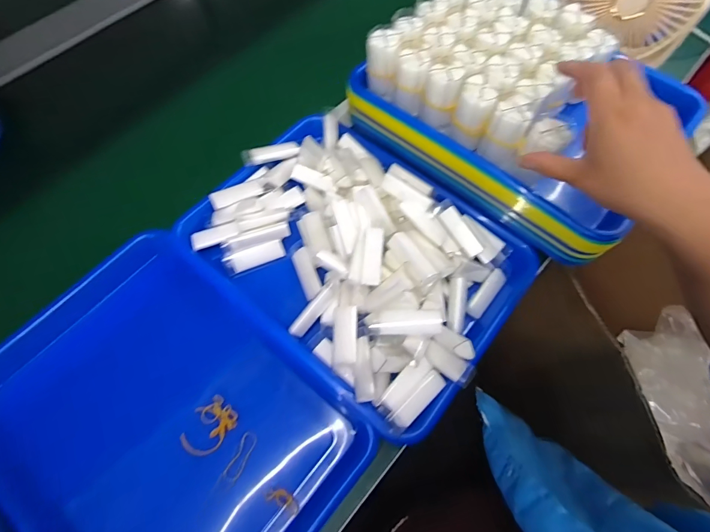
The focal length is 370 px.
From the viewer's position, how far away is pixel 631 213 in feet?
0.909

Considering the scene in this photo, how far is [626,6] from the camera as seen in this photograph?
0.432 meters

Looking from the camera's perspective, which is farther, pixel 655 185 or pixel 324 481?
pixel 324 481

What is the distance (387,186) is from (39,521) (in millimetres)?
415

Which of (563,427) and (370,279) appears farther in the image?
(563,427)

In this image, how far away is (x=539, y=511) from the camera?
27.5 cm

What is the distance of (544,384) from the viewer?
51.0 centimetres

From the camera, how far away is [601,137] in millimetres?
271

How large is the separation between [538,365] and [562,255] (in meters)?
0.210

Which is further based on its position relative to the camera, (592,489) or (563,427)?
(563,427)

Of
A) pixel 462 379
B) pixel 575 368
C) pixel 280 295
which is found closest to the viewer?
pixel 462 379

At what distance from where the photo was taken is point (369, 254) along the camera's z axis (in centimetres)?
35.2

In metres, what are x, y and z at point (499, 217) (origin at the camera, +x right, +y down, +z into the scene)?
(0.156, -0.052, 0.398)

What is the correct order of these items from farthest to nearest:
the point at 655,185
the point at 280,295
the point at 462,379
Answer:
the point at 280,295
the point at 462,379
the point at 655,185

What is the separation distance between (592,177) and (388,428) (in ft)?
0.852

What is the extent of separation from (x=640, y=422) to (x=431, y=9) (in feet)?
1.675

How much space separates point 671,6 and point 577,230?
32.2 cm

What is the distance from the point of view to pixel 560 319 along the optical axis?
49.2cm

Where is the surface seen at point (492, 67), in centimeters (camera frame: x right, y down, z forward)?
(13.3, -19.3, 35.9)

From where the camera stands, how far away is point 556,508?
27.0cm

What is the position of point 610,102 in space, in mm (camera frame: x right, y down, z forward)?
(184, -118, 267)

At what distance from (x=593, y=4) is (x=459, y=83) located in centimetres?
25.6

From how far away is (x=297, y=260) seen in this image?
40.5 centimetres
